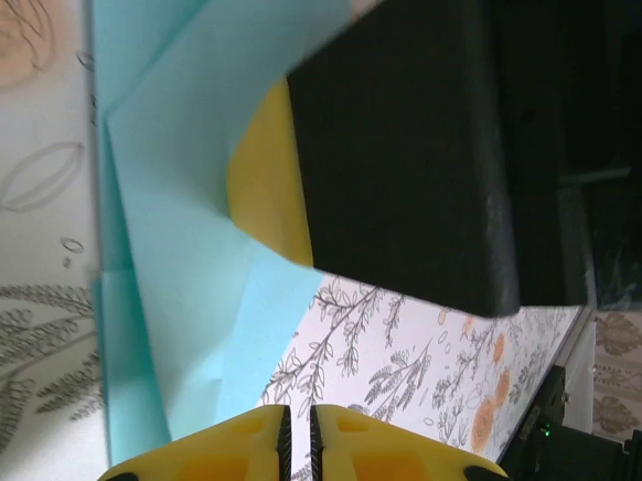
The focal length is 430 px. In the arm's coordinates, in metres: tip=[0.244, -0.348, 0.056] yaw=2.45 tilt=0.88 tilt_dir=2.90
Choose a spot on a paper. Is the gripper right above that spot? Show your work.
Paper: pixel (173, 276)
Where the gripper would land: (194, 378)
Error right in the picture: about -0.006 m
Error up in the picture: about 0.029 m
Picture right, in the arm's axes = (cos(yaw), sin(yaw)) = (cos(2.45), sin(2.45)) = (-0.770, 0.638)
Picture up, in the arm's axes = (-sin(yaw), cos(yaw)) = (-0.638, -0.770)
Move = error right * picture right + error up * picture up = -0.006 * (-0.770, 0.638) + 0.029 * (-0.638, -0.770) = (-0.014, -0.026) m
Target = tip + move = (0.244, -0.348) + (-0.014, -0.026) = (0.230, -0.374) m
Distance to move = sqrt((-0.014)^2 + (-0.026)^2) = 0.030 m
Lined up (within 0.02 m)? 0.030 >= 0.02, so no
